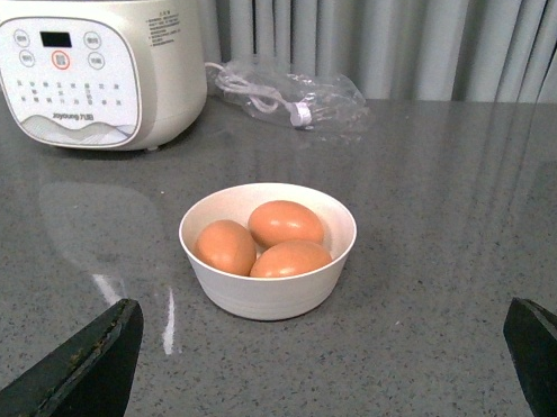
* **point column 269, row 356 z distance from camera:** 26.3 cm.
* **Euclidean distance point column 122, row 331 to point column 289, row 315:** 20.7 cm.
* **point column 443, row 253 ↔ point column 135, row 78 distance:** 33.1 cm.
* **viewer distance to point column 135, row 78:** 44.3 cm.
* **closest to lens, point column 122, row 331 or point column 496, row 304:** Point column 122, row 331.
